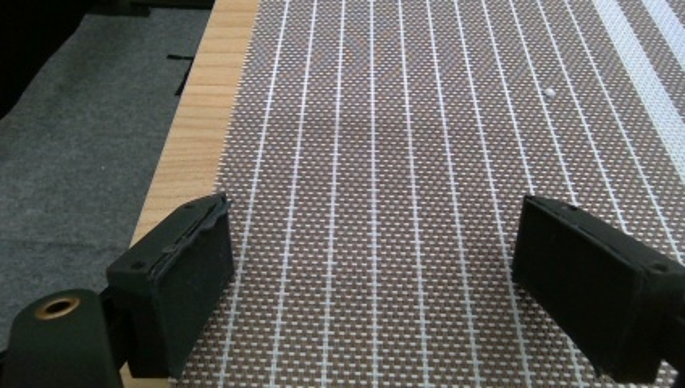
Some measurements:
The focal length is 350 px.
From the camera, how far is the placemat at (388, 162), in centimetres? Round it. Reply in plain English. From the lens, the placemat at (388, 162) is about 12 centimetres away.
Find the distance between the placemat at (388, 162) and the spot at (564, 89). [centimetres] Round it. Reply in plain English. As the crow flies, the placemat at (388, 162) to the spot at (564, 89) is 8 centimetres.
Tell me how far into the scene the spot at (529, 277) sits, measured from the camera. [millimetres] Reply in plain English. From where the picture was taken, the spot at (529, 277) is about 86 millimetres away.
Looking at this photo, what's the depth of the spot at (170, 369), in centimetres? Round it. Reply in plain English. The spot at (170, 369) is at a depth of 6 centimetres.
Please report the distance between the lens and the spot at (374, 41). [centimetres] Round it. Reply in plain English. The spot at (374, 41) sits 15 centimetres from the camera.
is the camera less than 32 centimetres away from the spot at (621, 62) Yep
